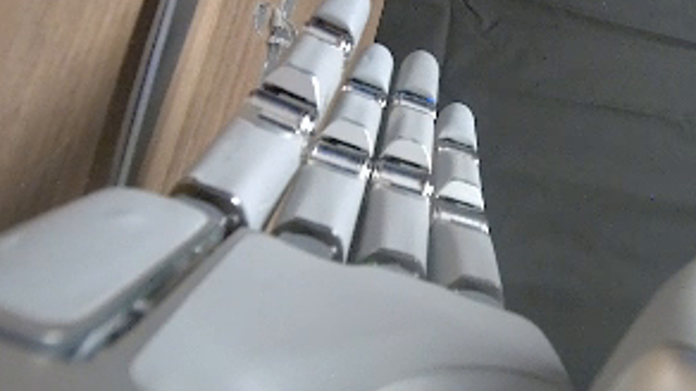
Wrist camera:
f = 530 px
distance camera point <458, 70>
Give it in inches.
22.1in

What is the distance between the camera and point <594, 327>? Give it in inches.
20.6in

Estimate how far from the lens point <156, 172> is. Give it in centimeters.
22.8cm

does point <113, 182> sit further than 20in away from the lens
no

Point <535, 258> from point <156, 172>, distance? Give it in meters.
0.415m

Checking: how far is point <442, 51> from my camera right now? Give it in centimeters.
56.5cm

